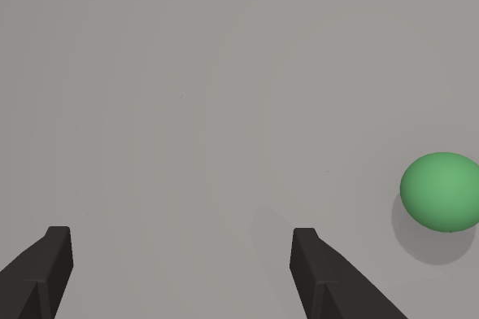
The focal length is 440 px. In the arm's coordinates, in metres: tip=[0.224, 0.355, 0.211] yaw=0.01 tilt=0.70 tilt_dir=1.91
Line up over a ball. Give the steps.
Ball: at (441, 191)
Spot straight below the gripper: (240, 257)
Gap right in the picture ~ 0.107 m
Gap up in the picture ~ 0.031 m
Picture right, in the arm's axes = (cos(yaw), sin(yaw)) = (cos(0.01), sin(0.01)) = (1.000, 0.010)
Picture up, in the arm's axes = (-sin(yaw), cos(yaw)) = (-0.010, 1.000)
Move = gap right * picture right + gap up * picture up = 0.107 * (1.000, 0.010) + 0.031 * (-0.010, 1.000) = (0.107, 0.032) m
Target = tip + move = (0.224, 0.355) + (0.107, 0.032) = (0.331, 0.387) m
Distance to move = sqrt(0.107**2 + 0.032**2) = 0.112 m
Lined up before the move (within 0.02 m)? 0.112 >= 0.02, so no
